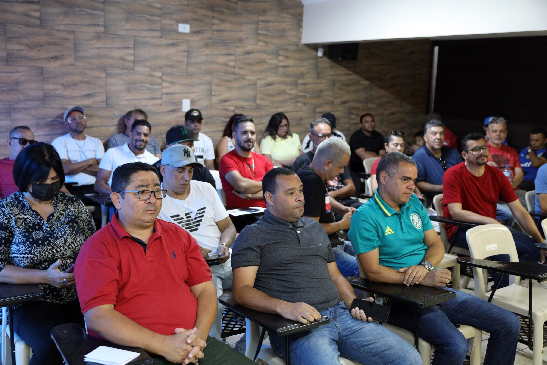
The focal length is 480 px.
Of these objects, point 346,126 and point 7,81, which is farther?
point 346,126

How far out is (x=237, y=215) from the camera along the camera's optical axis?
3.44 meters

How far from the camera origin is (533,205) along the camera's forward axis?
4.30m

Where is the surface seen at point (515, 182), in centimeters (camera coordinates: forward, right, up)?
(532, 268, 0)

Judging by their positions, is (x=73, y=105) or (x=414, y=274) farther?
(x=73, y=105)

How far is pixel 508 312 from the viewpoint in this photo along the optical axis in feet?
8.20

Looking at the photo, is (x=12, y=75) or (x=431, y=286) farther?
(x=12, y=75)

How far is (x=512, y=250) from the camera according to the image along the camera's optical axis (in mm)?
3039

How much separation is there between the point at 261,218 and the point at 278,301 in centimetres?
50

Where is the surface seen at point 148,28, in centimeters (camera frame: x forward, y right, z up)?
(573, -149, 183)

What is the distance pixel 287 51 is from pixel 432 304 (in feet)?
17.6

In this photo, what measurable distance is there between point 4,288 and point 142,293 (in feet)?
2.24

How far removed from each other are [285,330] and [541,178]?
10.5 feet

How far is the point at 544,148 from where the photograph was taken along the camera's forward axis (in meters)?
6.18

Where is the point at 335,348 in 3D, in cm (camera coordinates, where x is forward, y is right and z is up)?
(205, 26, -71)

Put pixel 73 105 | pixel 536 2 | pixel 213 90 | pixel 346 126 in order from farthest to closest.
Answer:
pixel 346 126 → pixel 213 90 → pixel 73 105 → pixel 536 2

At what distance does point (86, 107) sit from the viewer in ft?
17.8

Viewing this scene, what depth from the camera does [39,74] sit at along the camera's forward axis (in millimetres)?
5094

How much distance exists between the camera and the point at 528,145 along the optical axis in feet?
23.8

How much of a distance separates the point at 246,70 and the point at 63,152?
270 centimetres

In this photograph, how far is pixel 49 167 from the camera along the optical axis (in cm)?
234

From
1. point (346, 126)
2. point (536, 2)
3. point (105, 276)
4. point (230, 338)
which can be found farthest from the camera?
point (346, 126)

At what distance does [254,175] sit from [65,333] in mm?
2769
